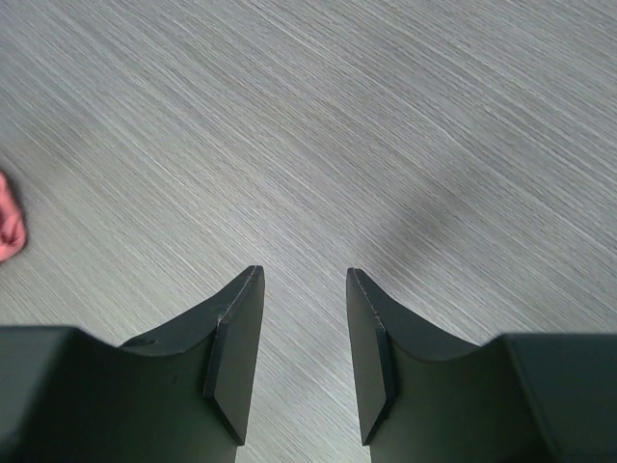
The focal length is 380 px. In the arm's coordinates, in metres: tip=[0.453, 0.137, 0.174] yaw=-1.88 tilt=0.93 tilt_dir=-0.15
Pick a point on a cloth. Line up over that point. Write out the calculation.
Cloth: at (12, 217)
Where the gripper would land: (348, 261)
Error right in the picture ≈ -0.338 m
Error up in the picture ≈ 0.040 m
Picture right, in the arm's axes = (cos(yaw), sin(yaw)) = (cos(-1.88), sin(-1.88)) = (-0.304, -0.953)
Picture up, in the arm's axes = (-sin(yaw), cos(yaw)) = (0.953, -0.304)
Move = error right × picture right + error up × picture up = -0.338 × (-0.304, -0.953) + 0.040 × (0.953, -0.304) = (0.141, 0.310) m
Target = tip + move = (0.453, 0.137) + (0.141, 0.310) = (0.594, 0.447) m
Distance to move = √(0.141² + 0.310²) = 0.341 m
Already lined up (within 0.02 m)? 0.341 ≥ 0.02, so no
